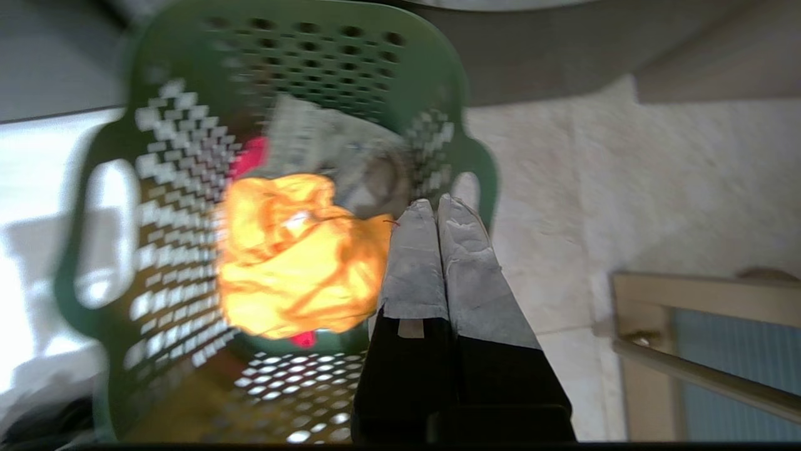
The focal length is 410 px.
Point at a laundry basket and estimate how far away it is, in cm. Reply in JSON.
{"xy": [207, 384], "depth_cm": 45.2}
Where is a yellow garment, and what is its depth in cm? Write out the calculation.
Position in the image: (304, 252)
Edge pixels: (298, 333), (311, 174)
Apparent size = √((311 − 298)² + (333 − 174)²) = 160 px
Actual size ≈ 18.6 cm
Distance from the camera = focal length × actual size / apparent size = 410 × 18.6 / 160 = 47.7 cm
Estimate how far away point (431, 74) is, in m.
0.39
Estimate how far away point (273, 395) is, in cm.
48.3
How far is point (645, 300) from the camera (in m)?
0.64
